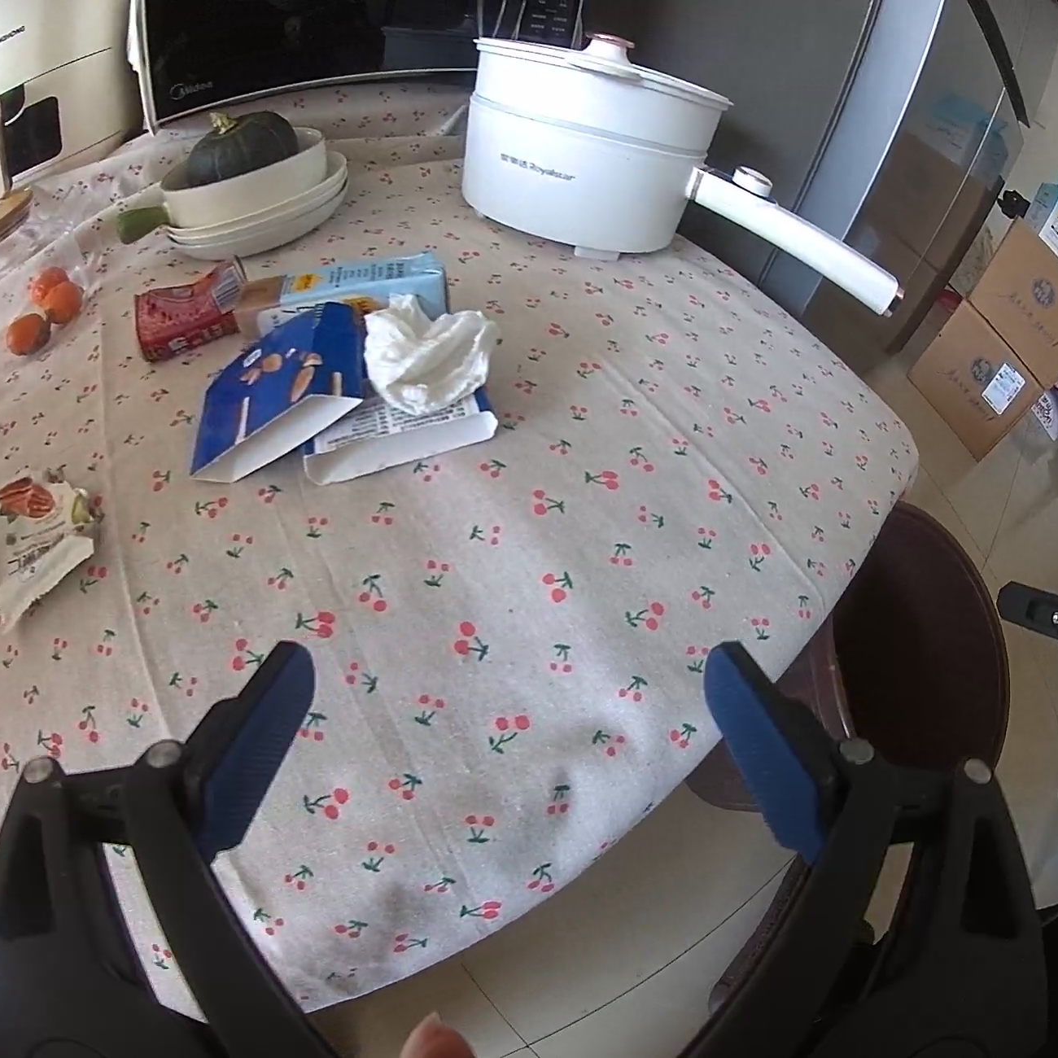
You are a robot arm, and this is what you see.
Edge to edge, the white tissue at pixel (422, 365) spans 5.9cm.
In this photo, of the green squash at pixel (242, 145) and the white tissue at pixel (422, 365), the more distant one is the green squash.
